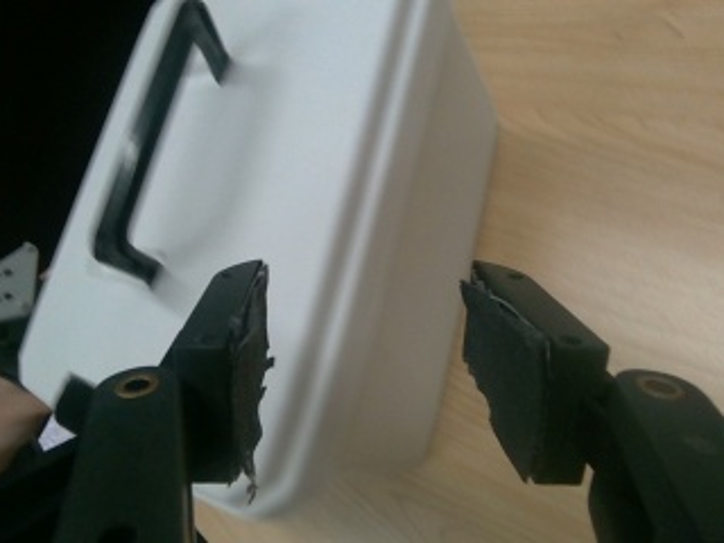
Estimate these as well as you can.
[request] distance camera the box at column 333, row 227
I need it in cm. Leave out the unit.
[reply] 16.3
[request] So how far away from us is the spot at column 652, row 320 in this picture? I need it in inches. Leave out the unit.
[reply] 9.1
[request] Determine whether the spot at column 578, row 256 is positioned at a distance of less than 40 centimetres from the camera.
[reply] Yes
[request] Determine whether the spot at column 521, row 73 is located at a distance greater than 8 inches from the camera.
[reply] Yes
